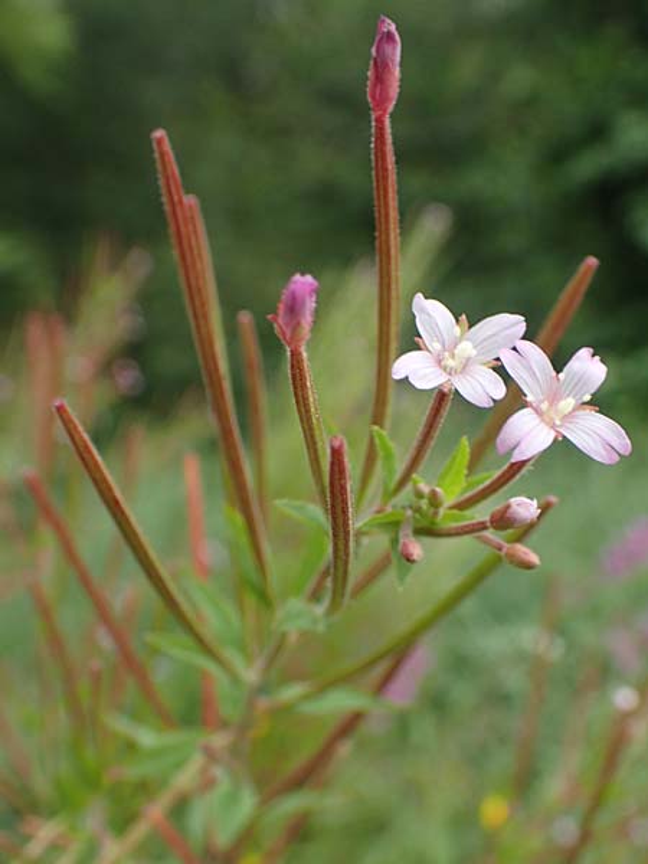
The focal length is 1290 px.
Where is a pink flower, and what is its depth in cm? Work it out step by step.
Location: (559, 406)
Edges: (500, 354), (618, 460)
Size in pixels = sqrt((618 - 500)^2 + (460 - 354)^2) = 159 px
Actual size: about 1.4 cm
Distance = focal length * actual size / size in pixels = 1290 * 1.4 / 159 = 11.4 cm
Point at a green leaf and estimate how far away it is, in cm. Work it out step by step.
Location: (244, 555)
Edges: (228, 507), (264, 605)
Size in pixels = sqrt((264 - 228)^2 + (605 - 507)^2) = 104 px
Actual size: about 1.2 cm
Distance = focal length * actual size / size in pixels = 1290 * 1.2 / 104 = 14.9 cm
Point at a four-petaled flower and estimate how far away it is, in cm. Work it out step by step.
Location: (458, 352)
Edges: (399, 357), (513, 344)
Size in pixels = sqrt((513 - 399)^2 + (357 - 344)^2) = 115 px
Actual size: about 1.0 cm
Distance = focal length * actual size / size in pixels = 1290 * 1.0 / 115 = 11.2 cm
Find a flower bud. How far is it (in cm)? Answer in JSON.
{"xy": [385, 68], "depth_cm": 12.2}
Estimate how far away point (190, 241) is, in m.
0.129
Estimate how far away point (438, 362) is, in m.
0.115
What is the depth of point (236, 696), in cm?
14.8
